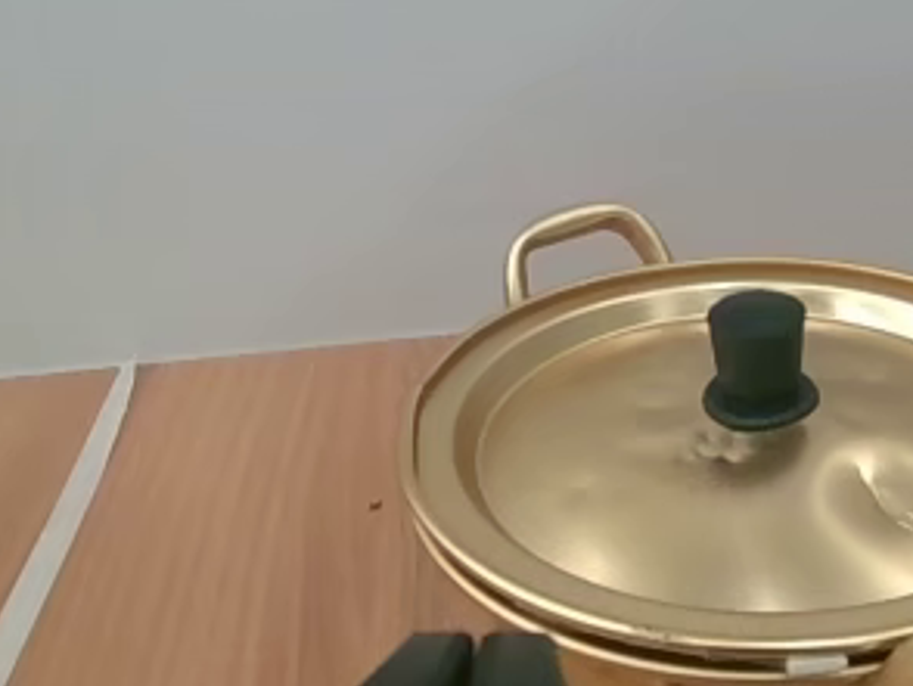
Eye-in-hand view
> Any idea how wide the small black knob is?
around 21 mm
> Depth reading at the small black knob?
around 273 mm
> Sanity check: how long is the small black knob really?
around 32 mm
